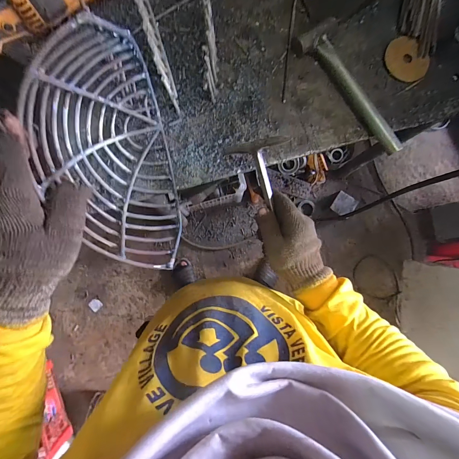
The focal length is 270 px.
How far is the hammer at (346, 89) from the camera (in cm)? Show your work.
Edge pixels: (323, 20), (391, 154)
True span across the view ≈ 24.3 cm
Apparent span = √((391 − 323)² + (154 − 20)²) = 150 px
Distance from the camera = focal length × true span ÷ apparent span = 270 × 24.3 ÷ 150 = 43.7 cm
